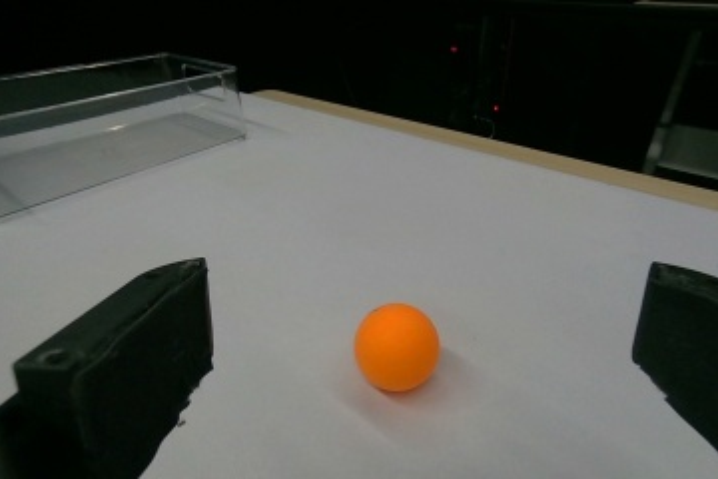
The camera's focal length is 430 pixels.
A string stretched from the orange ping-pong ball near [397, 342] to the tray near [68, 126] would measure 34 cm.
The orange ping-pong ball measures 4 cm across.
